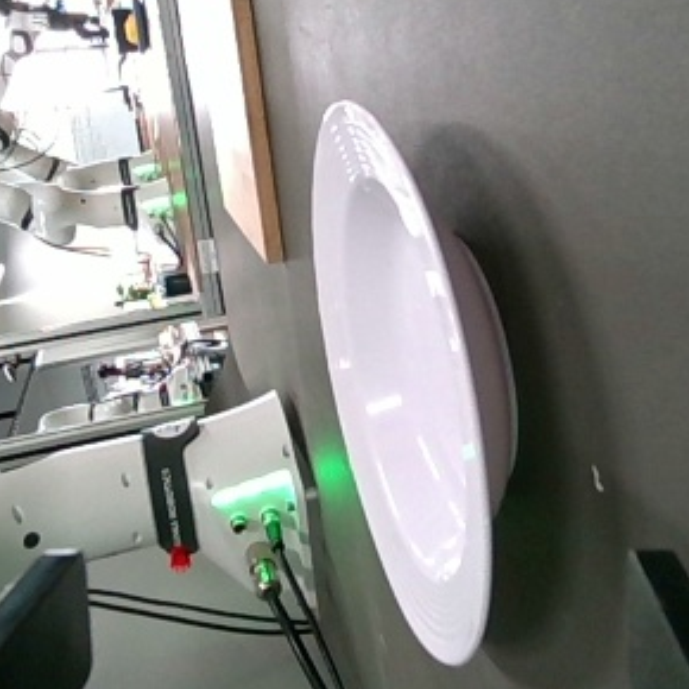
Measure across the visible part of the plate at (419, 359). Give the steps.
Actual size ≈ 18.0 cm
Edge pixels: (368, 111), (475, 650)
Size in the image = √((475 − 368)² + (650 − 111)²) = 550 px
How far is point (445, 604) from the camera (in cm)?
33.6
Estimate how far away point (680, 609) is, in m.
0.128
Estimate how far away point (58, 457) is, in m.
0.867
